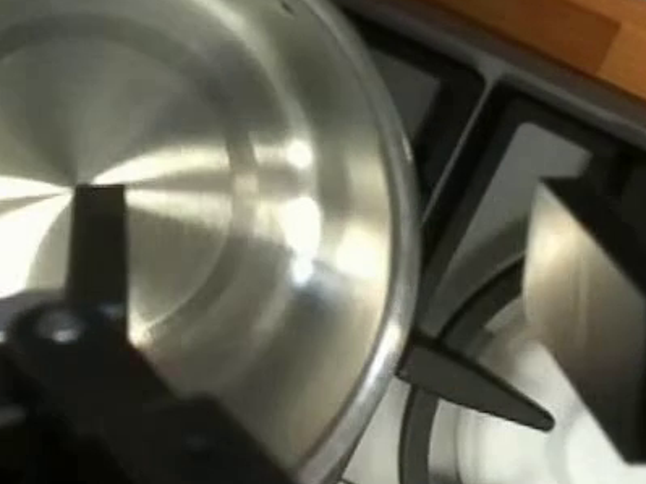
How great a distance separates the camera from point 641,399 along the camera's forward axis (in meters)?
0.13

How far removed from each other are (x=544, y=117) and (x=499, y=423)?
8.0 cm

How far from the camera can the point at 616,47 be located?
0.32m

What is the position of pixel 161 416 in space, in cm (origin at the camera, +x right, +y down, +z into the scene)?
(-1.3, 1.4, 9.7)

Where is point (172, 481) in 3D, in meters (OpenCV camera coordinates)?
(-0.011, 0.018, 0.089)

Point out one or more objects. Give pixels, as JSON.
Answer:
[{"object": "pot", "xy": [44, 36]}]

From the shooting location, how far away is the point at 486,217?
305 millimetres

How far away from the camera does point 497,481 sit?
0.32m

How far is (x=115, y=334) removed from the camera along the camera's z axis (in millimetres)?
108

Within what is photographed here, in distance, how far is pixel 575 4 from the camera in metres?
0.31

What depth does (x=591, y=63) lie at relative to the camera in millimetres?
315

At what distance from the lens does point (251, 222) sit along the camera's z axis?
203mm
